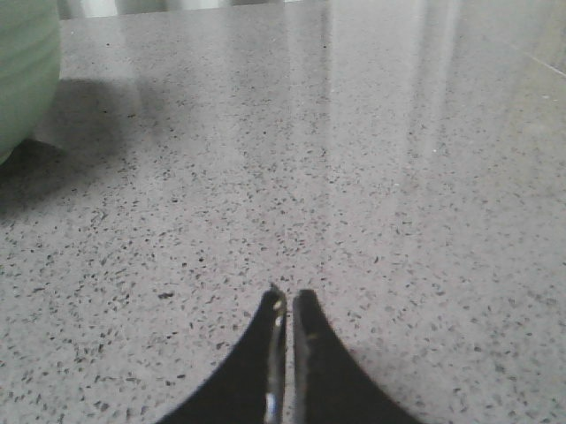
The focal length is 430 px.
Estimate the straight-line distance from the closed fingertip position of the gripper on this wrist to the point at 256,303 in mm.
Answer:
54

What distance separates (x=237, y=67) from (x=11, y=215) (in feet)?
0.754

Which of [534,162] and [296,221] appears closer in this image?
[296,221]

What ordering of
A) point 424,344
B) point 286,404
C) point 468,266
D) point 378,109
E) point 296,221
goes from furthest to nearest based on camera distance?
1. point 378,109
2. point 296,221
3. point 468,266
4. point 424,344
5. point 286,404

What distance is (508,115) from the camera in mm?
289

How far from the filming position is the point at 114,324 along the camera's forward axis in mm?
164

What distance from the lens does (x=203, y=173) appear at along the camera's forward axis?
24.7 centimetres

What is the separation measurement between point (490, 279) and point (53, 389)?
163 millimetres

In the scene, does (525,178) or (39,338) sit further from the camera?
(525,178)

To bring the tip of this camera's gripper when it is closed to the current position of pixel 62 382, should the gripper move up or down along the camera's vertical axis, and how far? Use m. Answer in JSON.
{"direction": "down", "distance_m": 0.028}

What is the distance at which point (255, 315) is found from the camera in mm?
98

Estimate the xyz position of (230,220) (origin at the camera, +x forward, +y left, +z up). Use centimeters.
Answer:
(21.2, 2.7, -0.9)

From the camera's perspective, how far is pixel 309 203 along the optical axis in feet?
0.722

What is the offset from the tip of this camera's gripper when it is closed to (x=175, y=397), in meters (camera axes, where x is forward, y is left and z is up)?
(0.023, 0.036, -0.031)

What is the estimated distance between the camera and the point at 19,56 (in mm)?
209

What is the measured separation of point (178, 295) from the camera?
174 millimetres

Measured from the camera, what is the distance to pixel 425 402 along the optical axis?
13.5 centimetres

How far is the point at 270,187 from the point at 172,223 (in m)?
0.055

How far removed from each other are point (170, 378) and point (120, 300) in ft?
0.143

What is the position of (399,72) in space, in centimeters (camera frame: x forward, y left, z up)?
(35.8, -9.3, 10.7)

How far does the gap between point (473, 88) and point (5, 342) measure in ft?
1.062

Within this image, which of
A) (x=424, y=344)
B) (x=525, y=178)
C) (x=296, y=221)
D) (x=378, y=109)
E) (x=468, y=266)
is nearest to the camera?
(x=424, y=344)

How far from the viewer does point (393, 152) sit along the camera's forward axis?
10.11 inches

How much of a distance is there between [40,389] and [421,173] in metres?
0.197

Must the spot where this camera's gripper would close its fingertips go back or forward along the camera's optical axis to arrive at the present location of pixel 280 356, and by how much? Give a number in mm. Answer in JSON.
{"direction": "back", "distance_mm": 29}

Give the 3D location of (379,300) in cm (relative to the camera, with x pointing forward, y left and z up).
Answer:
(16.8, -3.6, -3.8)

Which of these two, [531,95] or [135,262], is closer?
[135,262]
